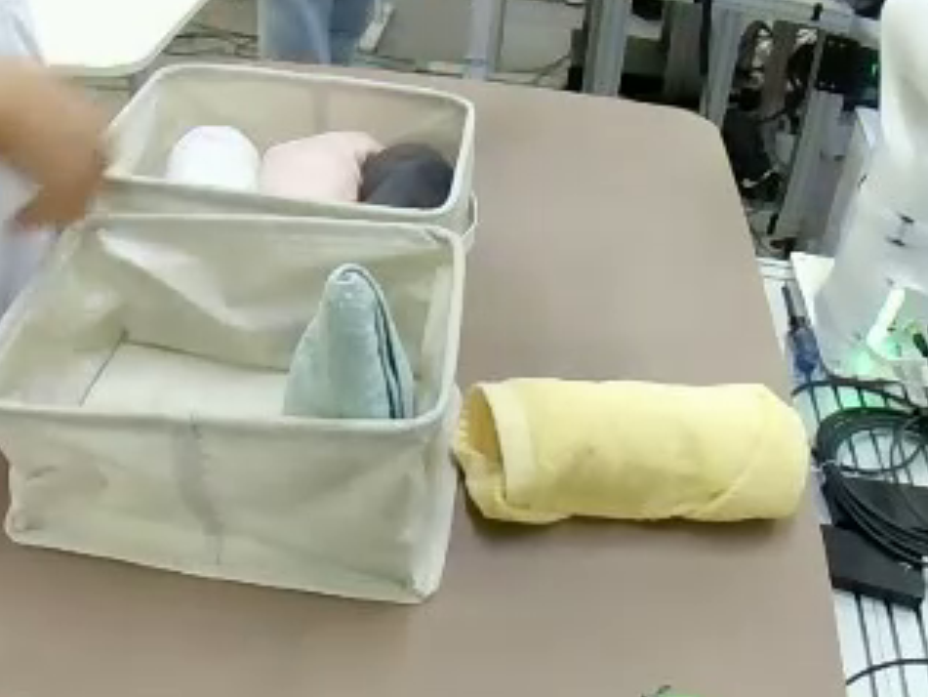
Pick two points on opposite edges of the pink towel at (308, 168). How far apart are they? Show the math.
Real size ≈ 8.6 cm
Endpoints: (262, 168), (361, 168)
Apparent size = 361 - 262 = 99 px
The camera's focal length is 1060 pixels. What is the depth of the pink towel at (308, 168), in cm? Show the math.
Depth = focal length * real size / apparent size = 1060 * 8.6 / 99 = 92.1 cm
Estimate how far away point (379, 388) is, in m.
0.55
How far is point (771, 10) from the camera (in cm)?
211.1
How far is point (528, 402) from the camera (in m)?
0.66
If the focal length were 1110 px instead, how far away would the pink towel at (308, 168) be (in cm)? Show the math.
Depth = focal length * real size / apparent size = 1110 * 8.6 / 99 = 96.4 cm
